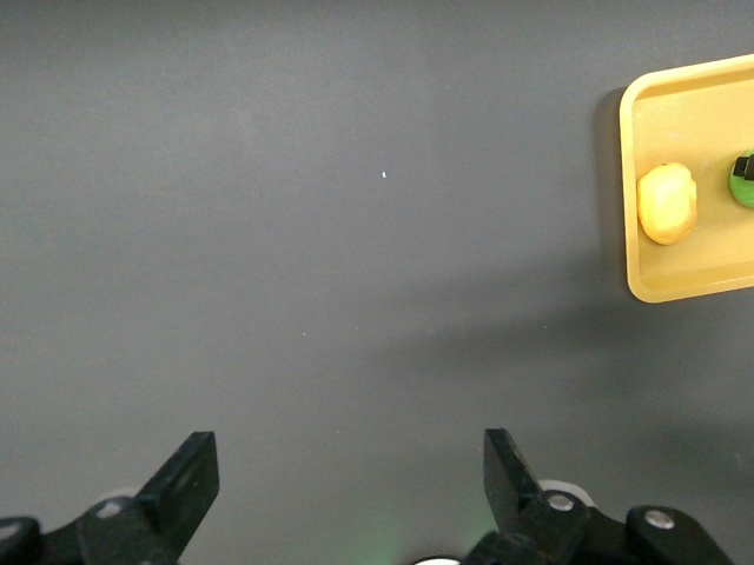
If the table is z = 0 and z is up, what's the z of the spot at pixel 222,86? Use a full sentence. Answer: Measured up from the table, the spot at pixel 222,86 is at 0.0 inches.
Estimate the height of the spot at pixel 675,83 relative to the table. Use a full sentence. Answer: Relative to the table, the height of the spot at pixel 675,83 is 0.9 inches.
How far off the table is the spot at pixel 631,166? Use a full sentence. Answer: The spot at pixel 631,166 is 1.1 inches above the table.
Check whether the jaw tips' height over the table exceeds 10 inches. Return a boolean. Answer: true
